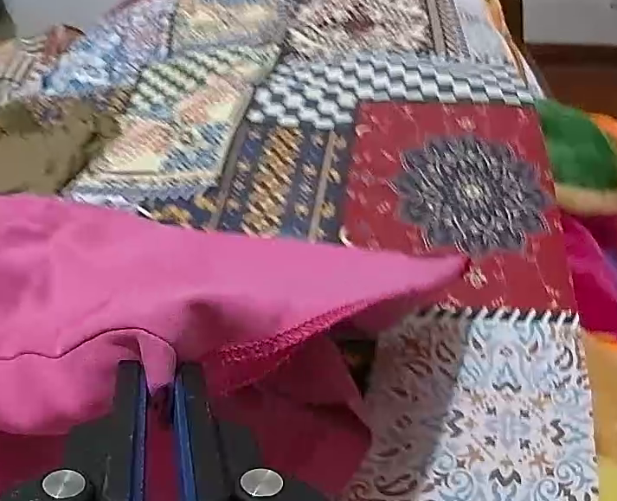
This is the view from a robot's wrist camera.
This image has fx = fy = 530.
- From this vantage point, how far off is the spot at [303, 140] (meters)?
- 0.414 m
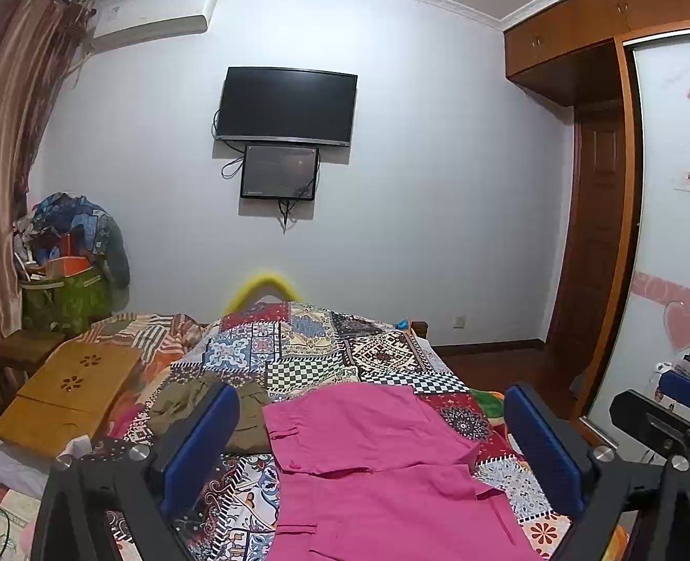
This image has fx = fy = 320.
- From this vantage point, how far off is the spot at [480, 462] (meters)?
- 0.453 m
